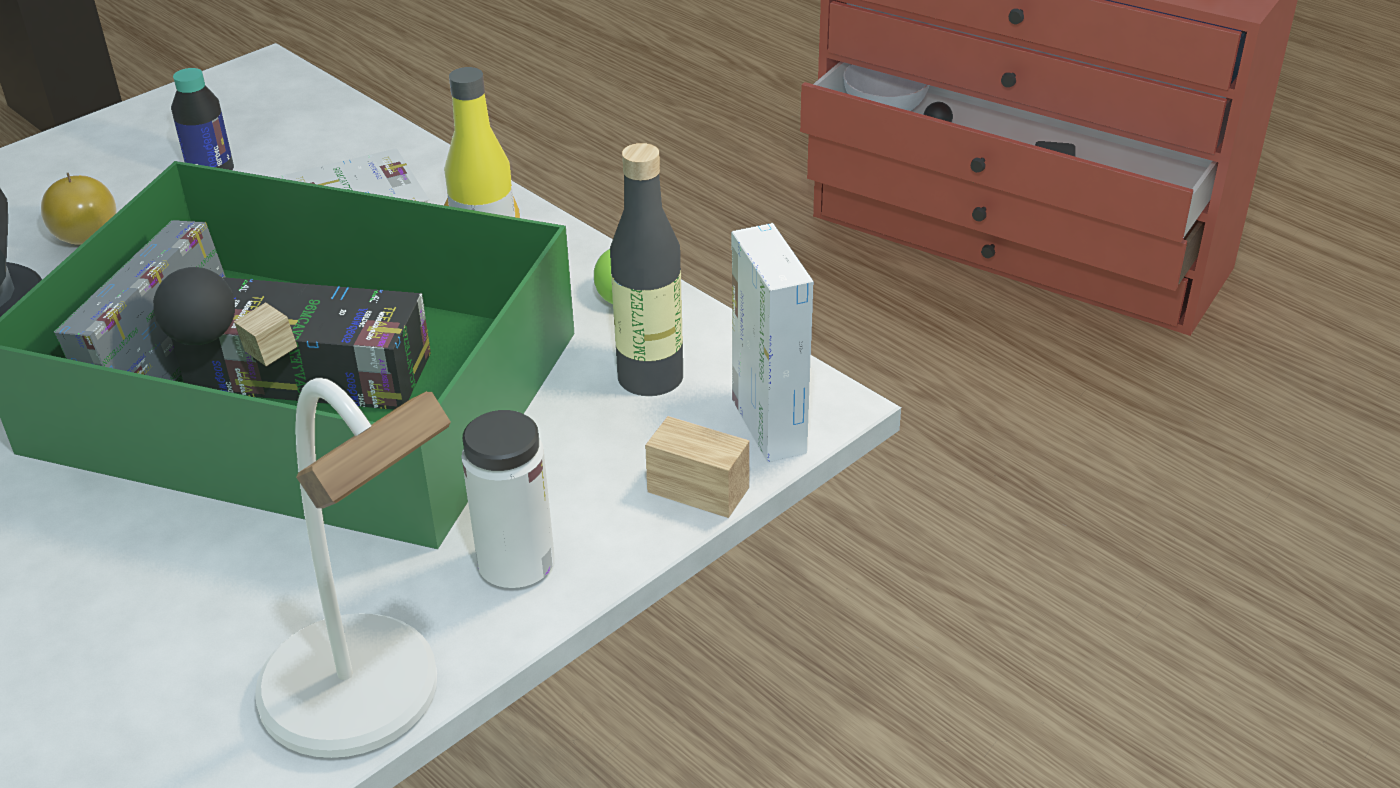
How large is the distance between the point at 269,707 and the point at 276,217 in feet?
1.834

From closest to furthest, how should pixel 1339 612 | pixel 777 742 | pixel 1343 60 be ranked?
pixel 777 742 → pixel 1339 612 → pixel 1343 60

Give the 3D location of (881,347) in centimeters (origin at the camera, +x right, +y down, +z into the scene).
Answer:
(34.1, -8.7, 297.0)

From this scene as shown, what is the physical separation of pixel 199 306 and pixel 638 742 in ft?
3.764

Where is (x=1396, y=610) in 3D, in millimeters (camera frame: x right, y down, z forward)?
(1070, 333, 2432)

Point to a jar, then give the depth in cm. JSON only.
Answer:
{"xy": [508, 498], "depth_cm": 116.2}

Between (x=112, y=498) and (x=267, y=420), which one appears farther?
(x=112, y=498)

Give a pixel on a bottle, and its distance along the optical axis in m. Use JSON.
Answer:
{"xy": [646, 282], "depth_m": 1.332}

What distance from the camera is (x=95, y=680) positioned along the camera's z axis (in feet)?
3.810

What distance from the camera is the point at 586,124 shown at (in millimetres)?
3644

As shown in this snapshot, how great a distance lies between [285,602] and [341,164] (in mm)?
641

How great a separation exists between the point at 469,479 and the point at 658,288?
0.878 ft

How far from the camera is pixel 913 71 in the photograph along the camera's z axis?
298.0cm

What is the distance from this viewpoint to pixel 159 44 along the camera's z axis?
3.995 metres

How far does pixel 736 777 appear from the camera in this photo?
7.240 feet

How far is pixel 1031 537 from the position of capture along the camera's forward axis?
2568mm

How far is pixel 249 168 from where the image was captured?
1727mm

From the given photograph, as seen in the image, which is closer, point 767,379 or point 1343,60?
point 767,379

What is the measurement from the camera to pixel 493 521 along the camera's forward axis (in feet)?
3.862
